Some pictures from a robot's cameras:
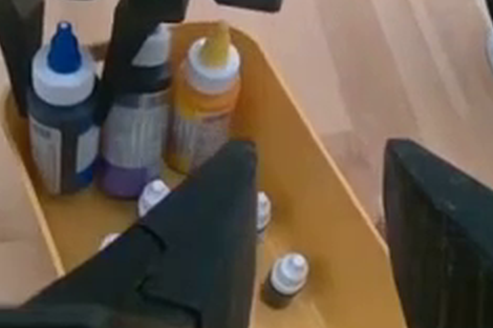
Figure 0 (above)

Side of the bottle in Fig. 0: left.
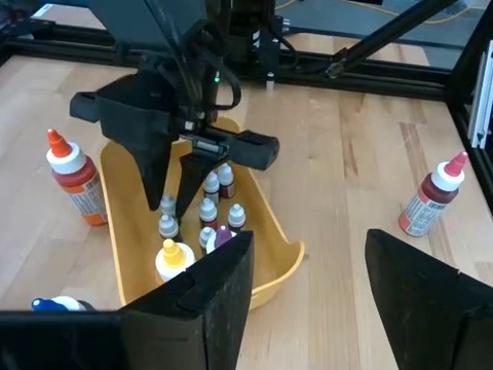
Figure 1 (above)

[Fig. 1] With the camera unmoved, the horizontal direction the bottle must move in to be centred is left.
